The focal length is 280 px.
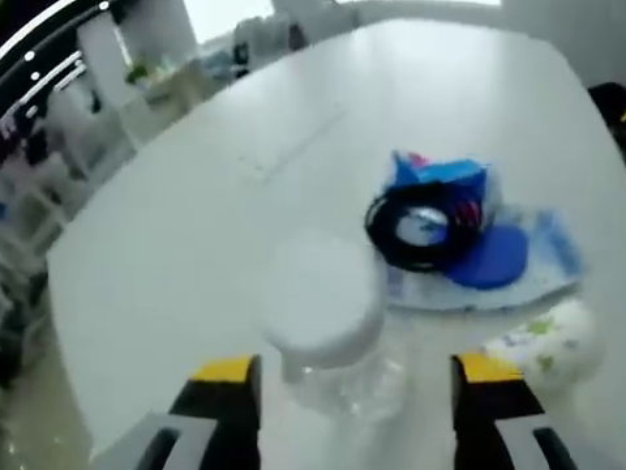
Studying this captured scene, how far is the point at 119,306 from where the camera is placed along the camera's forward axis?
0.325 m

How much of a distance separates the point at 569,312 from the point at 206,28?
4.691 metres

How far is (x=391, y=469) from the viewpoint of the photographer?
14.4cm

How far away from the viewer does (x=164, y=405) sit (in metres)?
0.217

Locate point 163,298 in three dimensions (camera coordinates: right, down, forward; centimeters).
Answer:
(-19.4, 7.8, 31.1)

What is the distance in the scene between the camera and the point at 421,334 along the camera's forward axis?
21.0cm

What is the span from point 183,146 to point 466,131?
627mm

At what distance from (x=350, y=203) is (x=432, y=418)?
0.253 metres

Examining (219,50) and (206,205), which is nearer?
(206,205)

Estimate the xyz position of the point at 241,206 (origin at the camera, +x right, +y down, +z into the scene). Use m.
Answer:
(-0.102, -0.040, 0.386)

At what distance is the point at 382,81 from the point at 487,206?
497 millimetres

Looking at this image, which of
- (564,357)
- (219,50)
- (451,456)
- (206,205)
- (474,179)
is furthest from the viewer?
(219,50)

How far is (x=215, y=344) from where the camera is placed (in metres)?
0.254

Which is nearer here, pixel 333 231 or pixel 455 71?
pixel 333 231

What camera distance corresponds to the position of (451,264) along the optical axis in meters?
0.230

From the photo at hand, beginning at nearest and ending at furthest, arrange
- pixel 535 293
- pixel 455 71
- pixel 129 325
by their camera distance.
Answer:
pixel 535 293, pixel 129 325, pixel 455 71

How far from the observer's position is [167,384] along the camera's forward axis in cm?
23.3

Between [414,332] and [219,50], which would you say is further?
[219,50]

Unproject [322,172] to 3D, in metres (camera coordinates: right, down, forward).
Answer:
(0.013, -0.088, 0.390)

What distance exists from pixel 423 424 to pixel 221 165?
19.49 inches

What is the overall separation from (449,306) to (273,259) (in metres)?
0.190

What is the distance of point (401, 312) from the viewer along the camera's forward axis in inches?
8.99

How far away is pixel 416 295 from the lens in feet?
0.728
